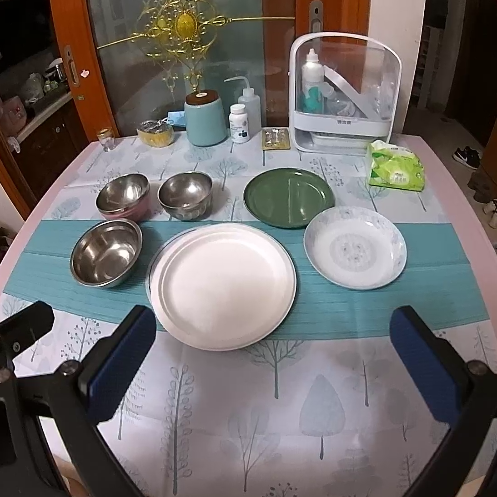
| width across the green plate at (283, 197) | 17.9 centimeters |
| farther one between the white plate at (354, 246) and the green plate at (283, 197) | The green plate |
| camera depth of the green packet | 56.0 centimeters |
